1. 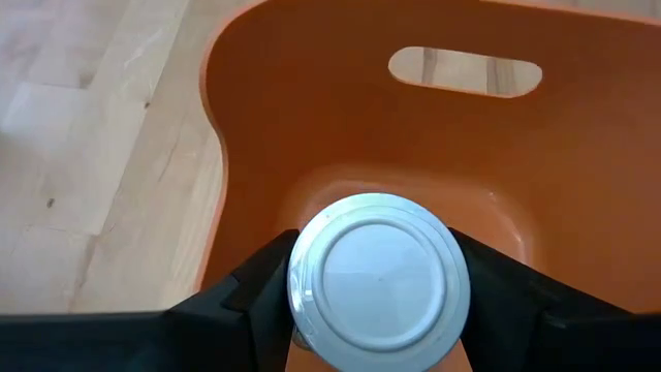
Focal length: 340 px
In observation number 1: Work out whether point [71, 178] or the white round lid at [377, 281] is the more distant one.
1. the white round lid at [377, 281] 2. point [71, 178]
2.
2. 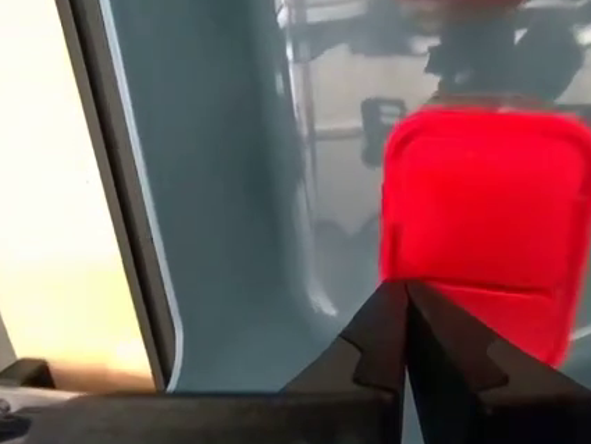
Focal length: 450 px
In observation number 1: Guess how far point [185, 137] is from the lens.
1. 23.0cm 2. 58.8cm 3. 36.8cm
1.
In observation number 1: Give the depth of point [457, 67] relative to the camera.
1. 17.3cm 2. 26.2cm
2.
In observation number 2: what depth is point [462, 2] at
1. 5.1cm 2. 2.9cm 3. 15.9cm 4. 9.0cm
3.
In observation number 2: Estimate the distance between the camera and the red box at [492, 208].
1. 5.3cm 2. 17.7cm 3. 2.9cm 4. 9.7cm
4.
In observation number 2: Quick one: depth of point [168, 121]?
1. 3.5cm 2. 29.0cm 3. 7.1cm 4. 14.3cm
4.
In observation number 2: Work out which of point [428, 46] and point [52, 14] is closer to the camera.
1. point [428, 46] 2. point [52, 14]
1.
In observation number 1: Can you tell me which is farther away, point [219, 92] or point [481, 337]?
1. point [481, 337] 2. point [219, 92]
2.
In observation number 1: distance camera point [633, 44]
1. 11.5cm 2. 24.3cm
1.
